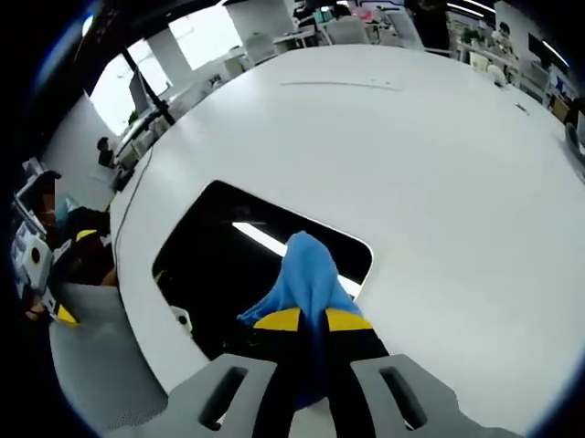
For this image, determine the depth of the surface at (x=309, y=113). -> roughly 0.270 m
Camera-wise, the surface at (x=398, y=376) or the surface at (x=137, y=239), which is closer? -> the surface at (x=398, y=376)
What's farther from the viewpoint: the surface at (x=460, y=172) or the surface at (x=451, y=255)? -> the surface at (x=460, y=172)
